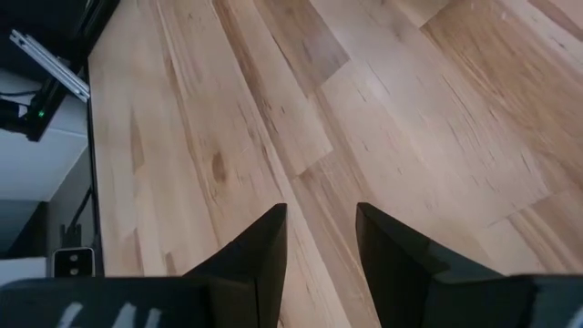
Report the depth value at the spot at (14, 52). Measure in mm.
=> 594 mm.
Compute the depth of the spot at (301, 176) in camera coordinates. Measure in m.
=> 0.221 m.
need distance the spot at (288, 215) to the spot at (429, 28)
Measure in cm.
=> 15.6 cm.
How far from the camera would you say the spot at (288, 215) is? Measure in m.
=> 0.222 m.
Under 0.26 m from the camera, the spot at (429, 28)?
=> Yes.
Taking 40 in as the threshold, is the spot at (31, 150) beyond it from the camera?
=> Yes.
